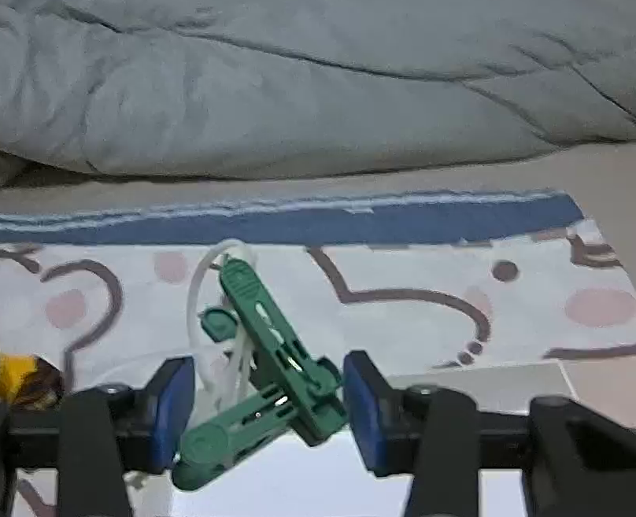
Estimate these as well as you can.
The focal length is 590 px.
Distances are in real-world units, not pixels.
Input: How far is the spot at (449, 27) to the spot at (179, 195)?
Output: That's roughly 39.2 cm.
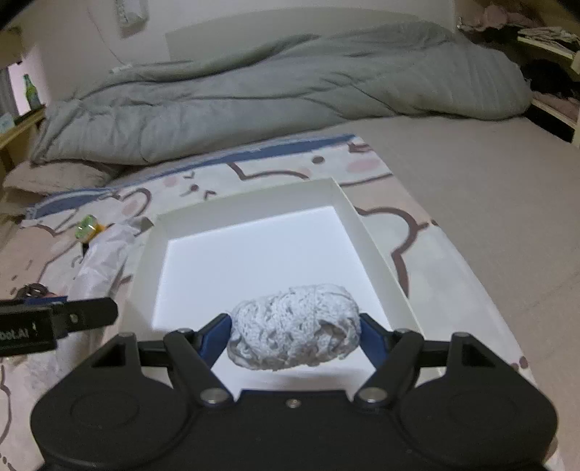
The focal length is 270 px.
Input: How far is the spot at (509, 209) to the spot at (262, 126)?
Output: That's roughly 59.7 cm.
